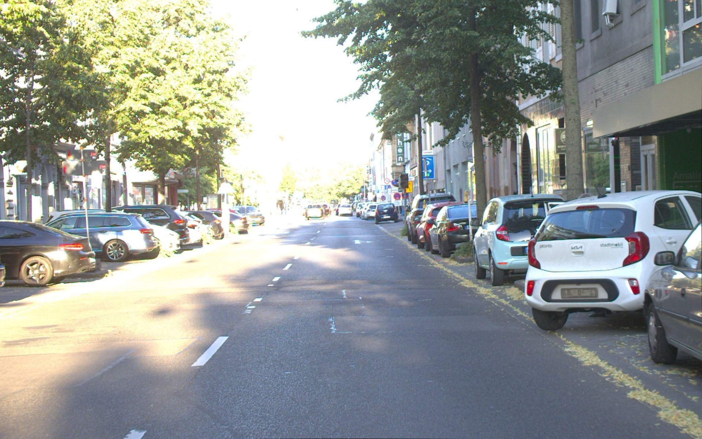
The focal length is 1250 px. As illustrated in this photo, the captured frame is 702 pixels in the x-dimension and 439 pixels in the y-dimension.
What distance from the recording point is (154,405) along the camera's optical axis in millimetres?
9477

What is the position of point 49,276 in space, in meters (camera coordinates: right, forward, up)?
(-6.31, 26.41, -1.28)

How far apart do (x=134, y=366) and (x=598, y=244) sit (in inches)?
199

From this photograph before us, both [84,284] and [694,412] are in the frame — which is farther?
[84,284]

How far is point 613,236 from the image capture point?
13.3 meters

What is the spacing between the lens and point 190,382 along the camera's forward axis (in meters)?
10.7

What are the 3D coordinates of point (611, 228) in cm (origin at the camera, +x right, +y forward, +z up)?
(314, 1495, -16)

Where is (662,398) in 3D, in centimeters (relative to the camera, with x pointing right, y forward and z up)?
(239, 954, -139)

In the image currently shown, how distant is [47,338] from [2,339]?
0.57 metres

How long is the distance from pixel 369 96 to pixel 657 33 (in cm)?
695

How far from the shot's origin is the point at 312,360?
1224cm

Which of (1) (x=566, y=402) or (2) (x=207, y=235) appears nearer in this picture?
(1) (x=566, y=402)

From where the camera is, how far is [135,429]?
334 inches

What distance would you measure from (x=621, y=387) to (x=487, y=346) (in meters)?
2.96

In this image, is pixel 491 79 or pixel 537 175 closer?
pixel 491 79

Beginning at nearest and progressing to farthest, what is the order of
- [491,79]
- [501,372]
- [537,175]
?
[501,372], [491,79], [537,175]

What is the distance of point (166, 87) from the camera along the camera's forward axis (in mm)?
39866

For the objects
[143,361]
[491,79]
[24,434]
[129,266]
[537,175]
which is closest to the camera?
[24,434]

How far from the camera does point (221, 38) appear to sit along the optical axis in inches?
1940

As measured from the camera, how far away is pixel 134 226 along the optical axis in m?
37.5

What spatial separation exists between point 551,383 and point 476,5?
1868cm

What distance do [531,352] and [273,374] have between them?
2986 mm

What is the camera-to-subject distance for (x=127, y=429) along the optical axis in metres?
8.54
